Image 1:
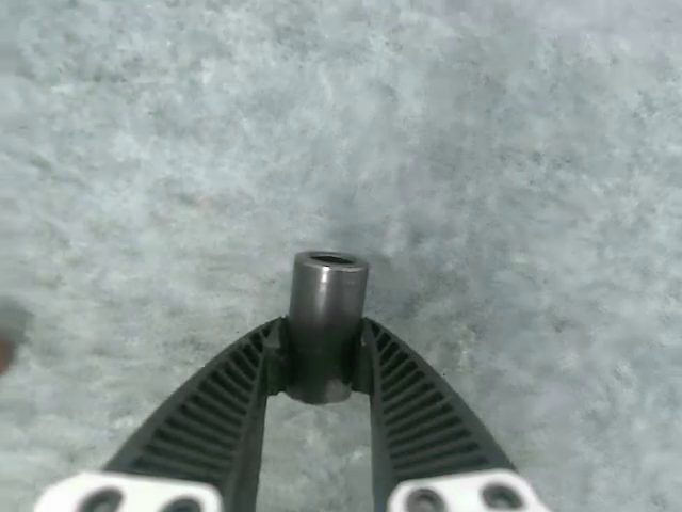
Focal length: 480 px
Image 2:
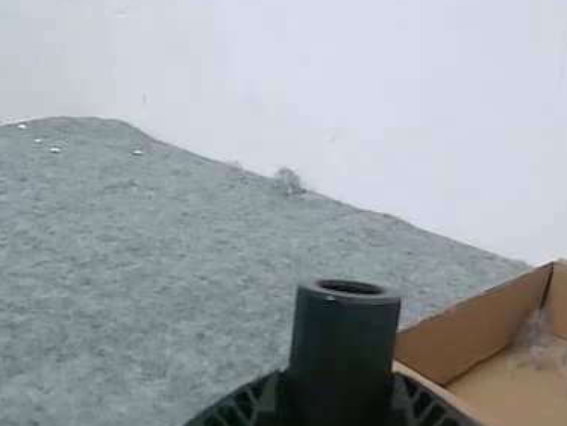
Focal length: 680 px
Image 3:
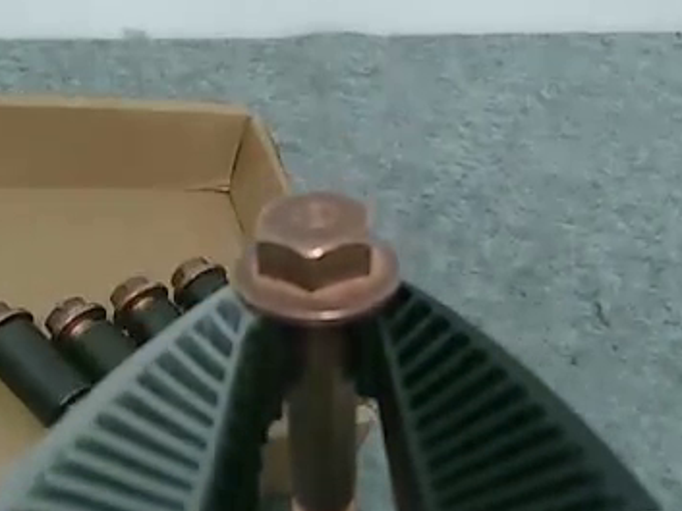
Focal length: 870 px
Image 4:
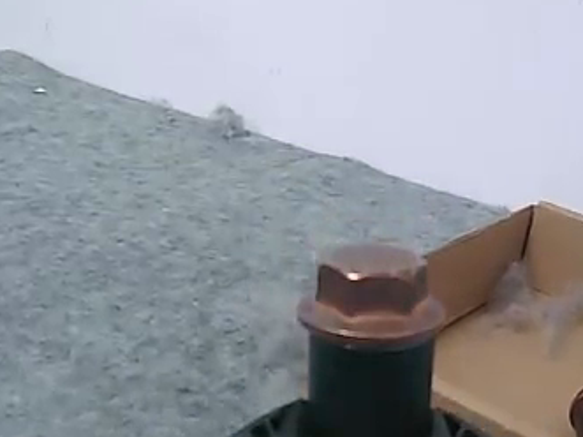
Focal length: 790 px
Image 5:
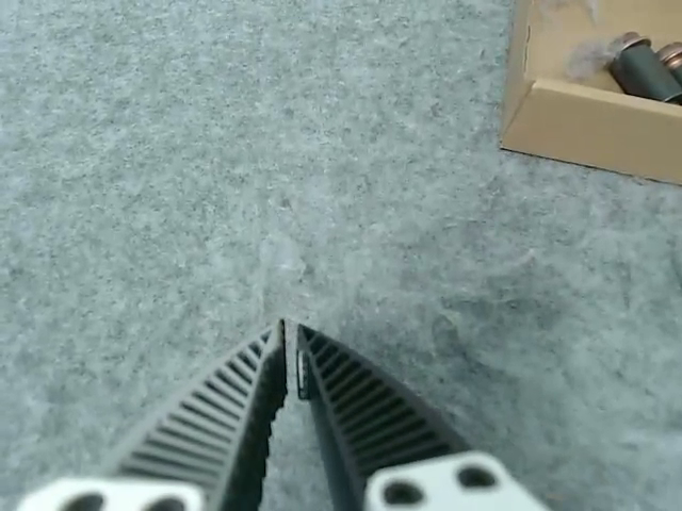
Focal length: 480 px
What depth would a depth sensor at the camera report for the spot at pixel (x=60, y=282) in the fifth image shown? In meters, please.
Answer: 0.206
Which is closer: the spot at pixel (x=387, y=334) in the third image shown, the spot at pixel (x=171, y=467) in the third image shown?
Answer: spot at pixel (x=171, y=467) in the third image shown
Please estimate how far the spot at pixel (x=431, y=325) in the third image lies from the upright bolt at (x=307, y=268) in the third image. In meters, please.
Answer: 0.018
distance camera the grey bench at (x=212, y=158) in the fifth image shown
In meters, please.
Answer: 0.231
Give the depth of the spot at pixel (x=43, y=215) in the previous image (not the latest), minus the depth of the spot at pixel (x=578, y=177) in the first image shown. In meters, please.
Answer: 0.308
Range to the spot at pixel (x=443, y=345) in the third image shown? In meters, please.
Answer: 0.109
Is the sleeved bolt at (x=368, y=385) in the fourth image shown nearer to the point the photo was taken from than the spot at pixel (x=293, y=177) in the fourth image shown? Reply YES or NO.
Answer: YES.
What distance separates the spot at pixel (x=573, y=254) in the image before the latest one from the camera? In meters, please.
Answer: 0.410
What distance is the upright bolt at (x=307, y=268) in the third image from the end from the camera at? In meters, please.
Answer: 0.115
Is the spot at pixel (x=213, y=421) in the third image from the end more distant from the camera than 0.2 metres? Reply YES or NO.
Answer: NO.
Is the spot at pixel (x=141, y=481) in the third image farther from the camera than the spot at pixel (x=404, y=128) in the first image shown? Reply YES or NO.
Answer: NO.
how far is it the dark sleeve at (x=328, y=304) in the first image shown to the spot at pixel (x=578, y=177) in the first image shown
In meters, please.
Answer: 0.101
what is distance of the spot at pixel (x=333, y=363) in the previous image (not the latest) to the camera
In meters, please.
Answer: 0.114
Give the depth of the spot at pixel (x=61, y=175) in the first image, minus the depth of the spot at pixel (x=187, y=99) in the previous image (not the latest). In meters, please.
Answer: -0.508
